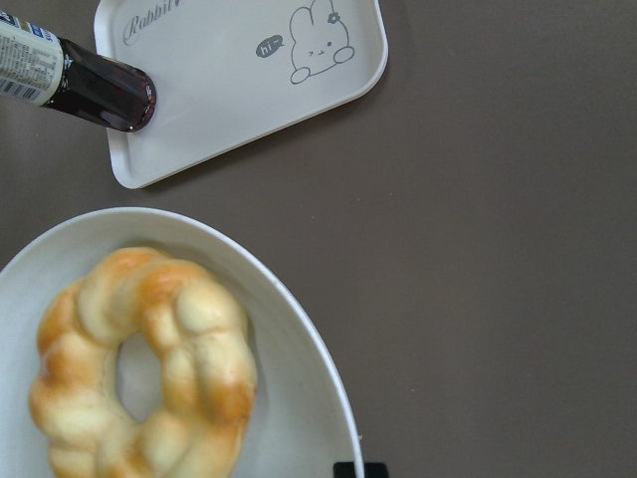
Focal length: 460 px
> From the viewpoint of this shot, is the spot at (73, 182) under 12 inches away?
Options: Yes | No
No
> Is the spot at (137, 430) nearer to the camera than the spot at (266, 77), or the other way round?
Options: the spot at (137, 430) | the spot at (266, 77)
the spot at (137, 430)
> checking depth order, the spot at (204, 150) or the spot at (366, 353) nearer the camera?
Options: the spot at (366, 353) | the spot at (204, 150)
the spot at (366, 353)
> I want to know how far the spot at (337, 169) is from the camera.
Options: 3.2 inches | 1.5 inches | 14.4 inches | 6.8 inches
14.4 inches
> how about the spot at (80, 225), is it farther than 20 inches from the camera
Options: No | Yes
No
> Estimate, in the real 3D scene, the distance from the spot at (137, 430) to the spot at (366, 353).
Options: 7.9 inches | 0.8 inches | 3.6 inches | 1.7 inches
7.9 inches
